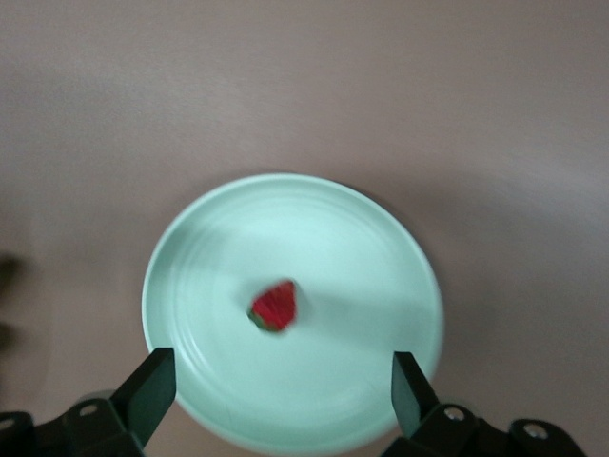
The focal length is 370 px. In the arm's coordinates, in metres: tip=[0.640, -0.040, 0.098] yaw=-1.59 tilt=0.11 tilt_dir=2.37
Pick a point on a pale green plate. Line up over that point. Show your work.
Pale green plate: pixel (305, 389)
Going straight down, the gripper lands at: (303, 297)
Error right in the image ≈ 0.000 m
Error up in the image ≈ -0.073 m
Image right, in the arm's axes = (cos(yaw), sin(yaw)) = (cos(-1.59), sin(-1.59)) = (-0.019, -1.000)
Image up, in the arm's axes = (-sin(yaw), cos(yaw)) = (1.000, -0.019)
Move = error right × image right + error up × image up = 0.000 × (-0.019, -1.000) + (-0.073) × (1.000, -0.019) = (-0.073, 0.001) m
Goal = tip + move = (0.640, -0.040) + (-0.073, 0.001) = (0.567, -0.039) m
Length of the move = √((-0.073)² + 0.001²) = 0.073 m
Lined up before the move (within 0.02 m)? 0.073 ≥ 0.02, so no
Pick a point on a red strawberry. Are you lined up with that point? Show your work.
Red strawberry: pixel (271, 313)
Going straight down, the gripper lands at: (303, 297)
Error right in the image ≈ -0.018 m
Error up in the image ≈ -0.002 m
Image right, in the arm's axes = (cos(yaw), sin(yaw)) = (cos(-1.59), sin(-1.59)) = (-0.019, -1.000)
Image up, in the arm's axes = (-sin(yaw), cos(yaw)) = (1.000, -0.019)
Move = error right × image right + error up × image up = -0.018 × (-0.019, -1.000) + (-0.002) × (1.000, -0.019) = (-0.002, 0.018) m
Goal = tip + move = (0.640, -0.040) + (-0.002, 0.018) = (0.638, -0.022) m
Length of the move = √((-0.002)² + 0.018²) = 0.018 m
Lined up (within 0.02 m)? 0.018 < 0.02, so yes
